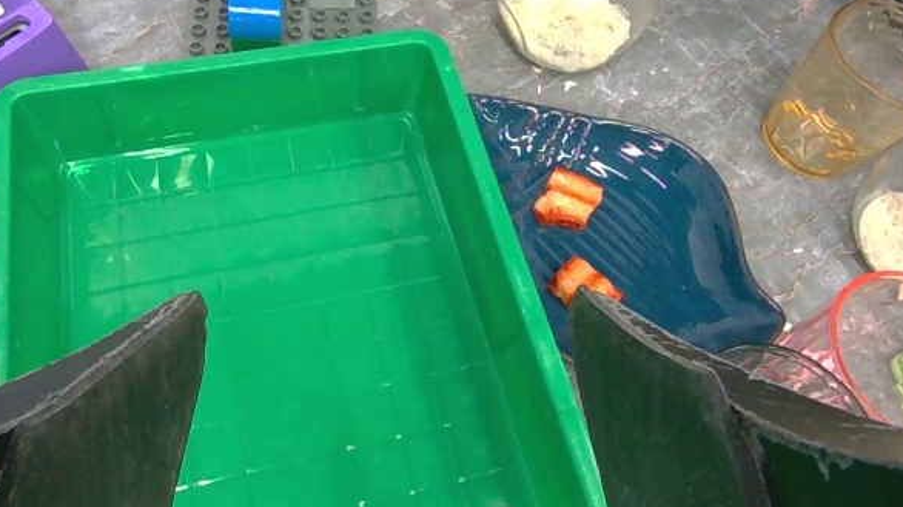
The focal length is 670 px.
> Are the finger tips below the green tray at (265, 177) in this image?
Yes
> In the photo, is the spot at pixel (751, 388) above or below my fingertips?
Below
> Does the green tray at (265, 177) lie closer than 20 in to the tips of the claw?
Yes
